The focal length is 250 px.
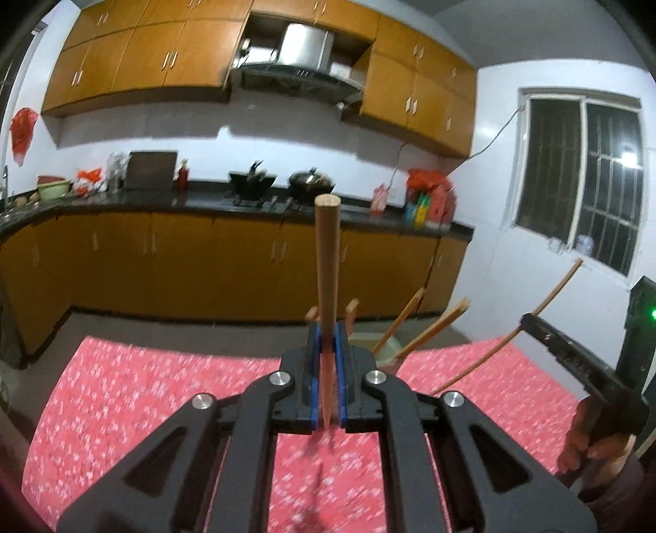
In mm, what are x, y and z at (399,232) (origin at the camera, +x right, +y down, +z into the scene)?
(482, -237, 1631)

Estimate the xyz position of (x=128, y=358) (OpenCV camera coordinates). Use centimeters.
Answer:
(-38.3, 17.6, 35.1)

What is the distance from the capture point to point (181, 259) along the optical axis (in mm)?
1242

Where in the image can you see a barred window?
[582,181]

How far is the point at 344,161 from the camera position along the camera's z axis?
6.221 feet

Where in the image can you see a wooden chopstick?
(327, 263)

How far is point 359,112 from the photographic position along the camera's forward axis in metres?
1.46

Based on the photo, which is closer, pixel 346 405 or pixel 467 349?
pixel 346 405

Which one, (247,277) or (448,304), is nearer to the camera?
(247,277)

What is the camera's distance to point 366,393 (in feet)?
0.24

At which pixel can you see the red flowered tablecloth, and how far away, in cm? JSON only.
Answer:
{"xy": [164, 394], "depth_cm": 31.8}

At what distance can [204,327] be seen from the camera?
4.679 ft

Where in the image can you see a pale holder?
(371, 340)

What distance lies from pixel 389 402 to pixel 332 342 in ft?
0.14

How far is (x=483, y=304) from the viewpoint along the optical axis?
5.656 feet

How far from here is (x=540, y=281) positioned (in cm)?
126.3

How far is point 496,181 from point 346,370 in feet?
7.09

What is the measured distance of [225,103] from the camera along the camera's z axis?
4.717 ft

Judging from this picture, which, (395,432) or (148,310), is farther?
(148,310)

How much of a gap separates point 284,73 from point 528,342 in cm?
237.7

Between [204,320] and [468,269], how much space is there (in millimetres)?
2056
